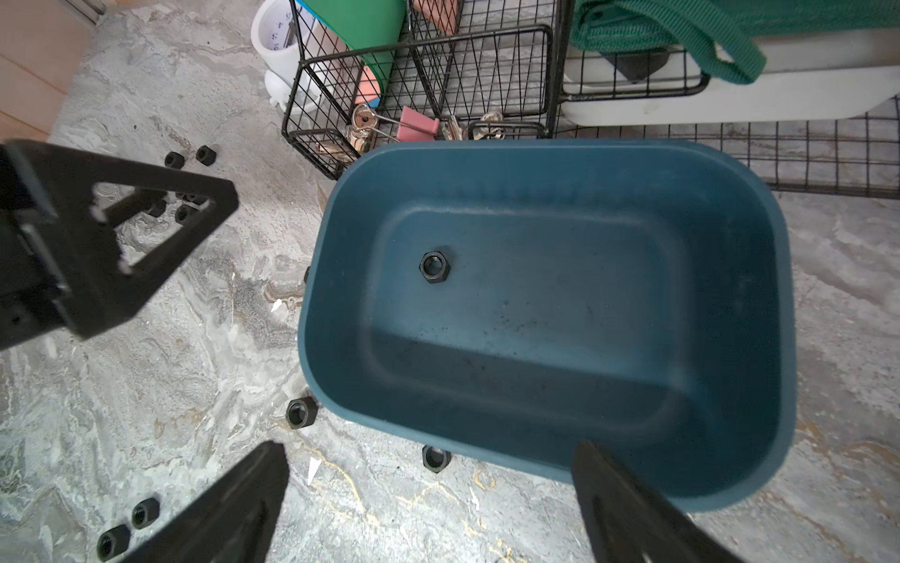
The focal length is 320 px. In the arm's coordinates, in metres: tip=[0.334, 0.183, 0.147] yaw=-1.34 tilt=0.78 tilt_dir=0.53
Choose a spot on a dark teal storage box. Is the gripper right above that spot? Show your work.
Dark teal storage box: at (604, 323)
Going straight down, the gripper lands at: (487, 411)
Gap right in the picture ≈ 0.080 m
Gap up in the picture ≈ 0.054 m
Picture right, in the arm's axes = (cos(yaw), sin(yaw)) = (cos(-1.34), sin(-1.34)) = (0.229, -0.973)
Picture up, in the arm's axes = (-sin(yaw), cos(yaw)) = (0.973, 0.229)
Move = gap right × picture right + gap up × picture up = 0.080 × (0.229, -0.973) + 0.054 × (0.973, 0.229) = (0.071, -0.065) m
Target = tip + move = (0.334, 0.183) + (0.071, -0.065) = (0.405, 0.118) m
Distance to move = √(0.071² + (-0.065)²) = 0.096 m
Lined up (within 0.02 m)? 0.096 ≥ 0.02, so no
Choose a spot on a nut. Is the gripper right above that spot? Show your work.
Nut: at (432, 266)
Going straight down, the gripper lands at: (487, 411)
Gap right in the picture ≈ -0.039 m
Gap up in the picture ≈ 0.100 m
Picture right, in the arm's axes = (cos(yaw), sin(yaw)) = (cos(-1.34), sin(-1.34)) = (0.229, -0.973)
Picture up, in the arm's axes = (-sin(yaw), cos(yaw)) = (0.973, 0.229)
Move = gap right × picture right + gap up × picture up = -0.039 × (0.229, -0.973) + 0.100 × (0.973, 0.229) = (0.088, 0.061) m
Target = tip + move = (0.334, 0.183) + (0.088, 0.061) = (0.422, 0.244) m
Distance to move = √(0.088² + 0.061²) = 0.107 m
Lined up (within 0.02 m)? 0.107 ≥ 0.02, so no
